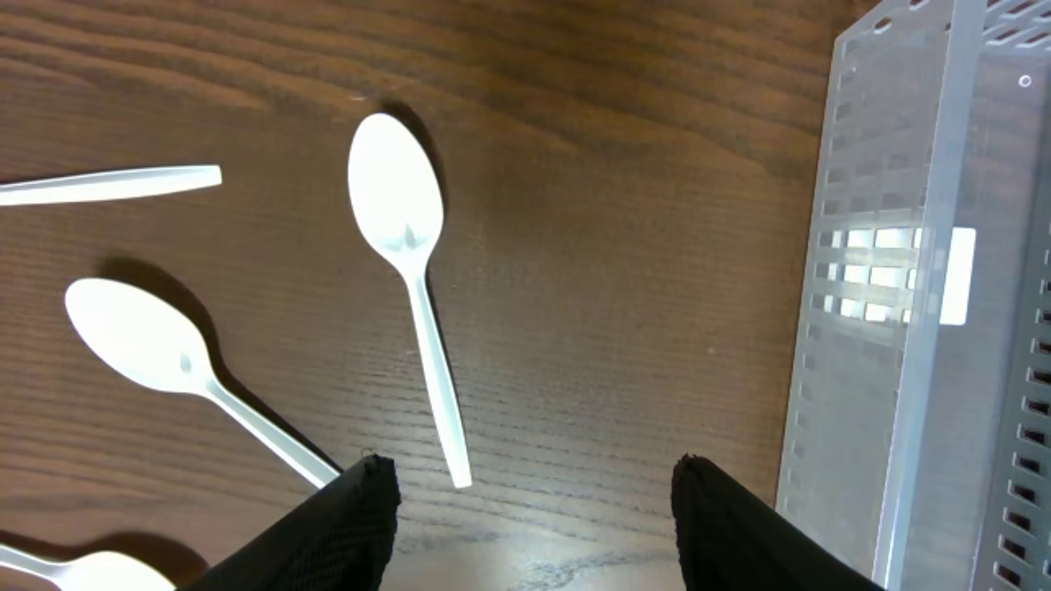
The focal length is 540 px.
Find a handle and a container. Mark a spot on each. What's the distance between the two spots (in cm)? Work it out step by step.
Handle: at (432, 353), depth ≈ 24.2 cm
Container: at (907, 468), depth ≈ 16.5 cm
Difference across the image ≈ 16.5 cm
Depth difference = 24.2 - 16.5 = 7.7 cm
Straight-line distance = √(difference across the image² + depth difference²) = √(16.5² + 7.7²) = 18.2 cm
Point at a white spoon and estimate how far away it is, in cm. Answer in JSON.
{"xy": [104, 565], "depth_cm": 24.3}
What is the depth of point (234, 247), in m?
0.23
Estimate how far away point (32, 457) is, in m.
0.24
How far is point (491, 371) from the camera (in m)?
0.24
